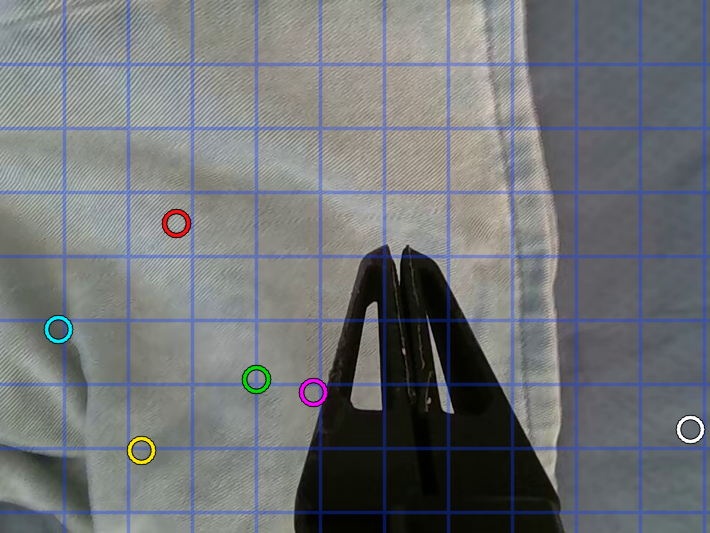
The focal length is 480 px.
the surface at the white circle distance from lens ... 9.6 inches.
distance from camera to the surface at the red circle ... 8.2 inches.
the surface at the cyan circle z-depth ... 8.2 inches.
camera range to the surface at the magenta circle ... 8.3 inches.
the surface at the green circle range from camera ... 8.4 inches.
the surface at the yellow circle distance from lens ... 7.9 inches.
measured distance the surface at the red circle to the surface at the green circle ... 3.0 inches.
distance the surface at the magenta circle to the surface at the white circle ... 7.7 inches.
